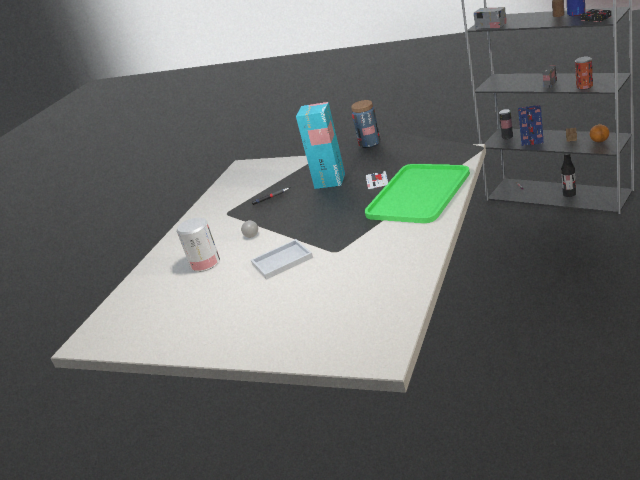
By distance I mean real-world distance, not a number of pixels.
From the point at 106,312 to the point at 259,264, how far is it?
0.363 meters

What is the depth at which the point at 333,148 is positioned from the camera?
187.7 cm

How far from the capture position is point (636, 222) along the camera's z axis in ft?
10.166

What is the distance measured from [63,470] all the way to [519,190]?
239.2 cm

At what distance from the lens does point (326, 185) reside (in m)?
1.927

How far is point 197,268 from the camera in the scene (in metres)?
1.688

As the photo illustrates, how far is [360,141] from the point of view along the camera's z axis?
6.856 feet

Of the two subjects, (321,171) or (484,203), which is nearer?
(321,171)

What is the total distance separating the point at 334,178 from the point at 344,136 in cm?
282.9

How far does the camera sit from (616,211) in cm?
319.3

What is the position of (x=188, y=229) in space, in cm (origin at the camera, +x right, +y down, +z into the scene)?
(-30.2, -2.4, 165.2)

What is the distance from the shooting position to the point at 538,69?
493.6cm

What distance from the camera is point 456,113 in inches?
180.91

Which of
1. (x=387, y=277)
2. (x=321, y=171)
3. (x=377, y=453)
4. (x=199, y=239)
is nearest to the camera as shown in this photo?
(x=387, y=277)

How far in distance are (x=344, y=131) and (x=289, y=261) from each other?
3.229 m

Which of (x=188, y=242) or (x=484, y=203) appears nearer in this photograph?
(x=188, y=242)

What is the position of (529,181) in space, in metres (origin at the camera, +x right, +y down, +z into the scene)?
(1.051, -0.293, 3.604)
